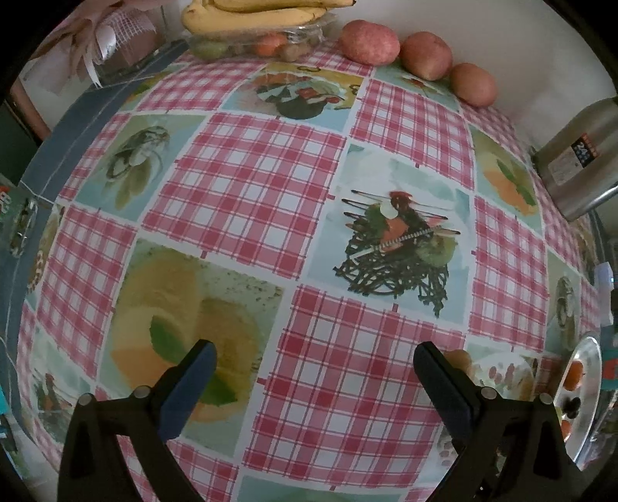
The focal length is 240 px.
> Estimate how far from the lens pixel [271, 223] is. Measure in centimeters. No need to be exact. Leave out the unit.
15
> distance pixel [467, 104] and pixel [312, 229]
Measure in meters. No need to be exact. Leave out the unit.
0.31
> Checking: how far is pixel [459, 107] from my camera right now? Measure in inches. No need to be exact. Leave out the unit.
8
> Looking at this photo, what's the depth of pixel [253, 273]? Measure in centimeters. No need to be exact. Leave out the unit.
14
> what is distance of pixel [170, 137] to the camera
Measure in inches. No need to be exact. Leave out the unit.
6
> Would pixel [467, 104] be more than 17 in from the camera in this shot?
no
